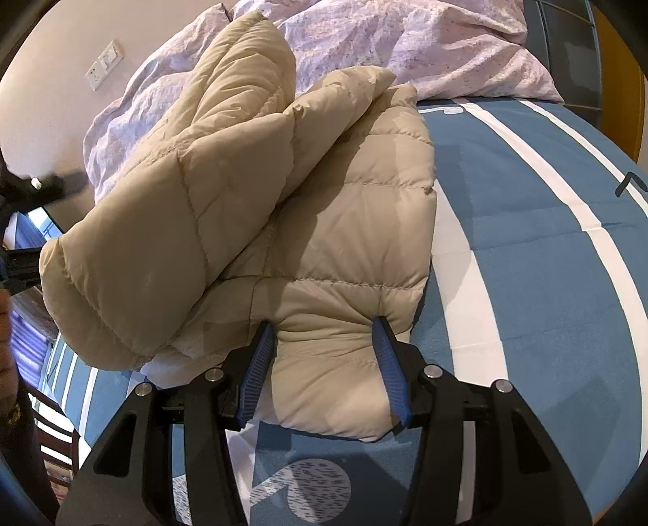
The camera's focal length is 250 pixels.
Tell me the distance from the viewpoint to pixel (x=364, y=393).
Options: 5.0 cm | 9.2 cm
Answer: 9.2 cm
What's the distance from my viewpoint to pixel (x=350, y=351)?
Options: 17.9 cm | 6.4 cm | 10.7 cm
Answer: 10.7 cm
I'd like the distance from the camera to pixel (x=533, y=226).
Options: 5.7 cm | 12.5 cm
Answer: 12.5 cm
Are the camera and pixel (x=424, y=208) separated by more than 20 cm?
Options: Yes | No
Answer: No
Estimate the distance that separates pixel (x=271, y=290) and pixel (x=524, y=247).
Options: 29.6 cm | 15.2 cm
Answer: 15.2 cm
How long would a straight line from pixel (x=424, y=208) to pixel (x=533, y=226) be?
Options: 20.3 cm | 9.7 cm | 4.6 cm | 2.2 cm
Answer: 9.7 cm
